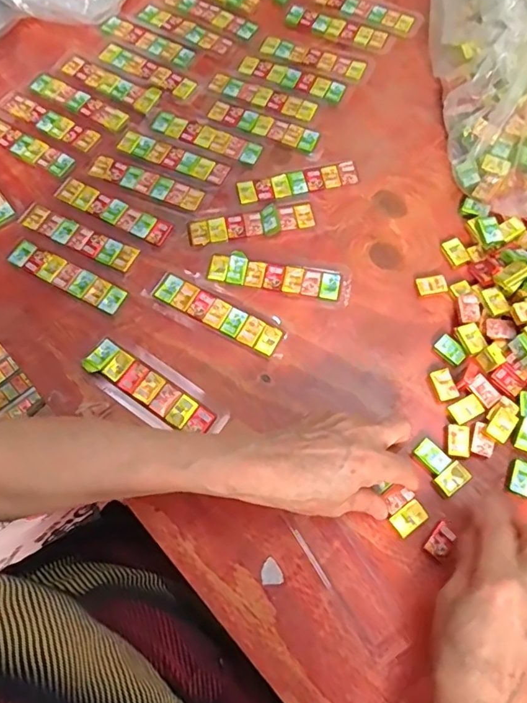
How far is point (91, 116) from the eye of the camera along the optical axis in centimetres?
51.2

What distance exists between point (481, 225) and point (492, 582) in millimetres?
299

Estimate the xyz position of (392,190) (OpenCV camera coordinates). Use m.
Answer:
(0.129, -0.161, 0.480)

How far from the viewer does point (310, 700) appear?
0.33 metres

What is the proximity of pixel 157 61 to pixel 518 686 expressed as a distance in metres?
0.63

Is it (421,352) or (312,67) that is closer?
(421,352)

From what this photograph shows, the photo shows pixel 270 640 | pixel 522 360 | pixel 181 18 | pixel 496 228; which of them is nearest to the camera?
pixel 270 640

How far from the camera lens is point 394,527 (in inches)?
14.37

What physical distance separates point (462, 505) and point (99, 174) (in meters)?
0.45

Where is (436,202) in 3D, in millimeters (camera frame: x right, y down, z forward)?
(171, -147, 473)

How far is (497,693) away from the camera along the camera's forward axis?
0.870ft

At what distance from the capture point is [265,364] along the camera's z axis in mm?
416

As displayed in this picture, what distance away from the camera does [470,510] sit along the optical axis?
375 mm

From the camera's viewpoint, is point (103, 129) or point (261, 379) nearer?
point (261, 379)

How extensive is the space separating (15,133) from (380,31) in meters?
0.42

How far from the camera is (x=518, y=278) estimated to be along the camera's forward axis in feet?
1.33

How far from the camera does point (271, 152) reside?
0.49m

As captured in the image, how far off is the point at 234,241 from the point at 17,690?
356 millimetres

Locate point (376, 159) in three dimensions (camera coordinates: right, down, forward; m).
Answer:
(0.115, -0.196, 0.490)

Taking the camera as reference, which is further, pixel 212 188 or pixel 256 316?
pixel 212 188

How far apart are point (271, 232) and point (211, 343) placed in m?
0.12

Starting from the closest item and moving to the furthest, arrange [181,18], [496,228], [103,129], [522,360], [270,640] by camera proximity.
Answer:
[270,640]
[522,360]
[496,228]
[103,129]
[181,18]

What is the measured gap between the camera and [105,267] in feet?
1.47
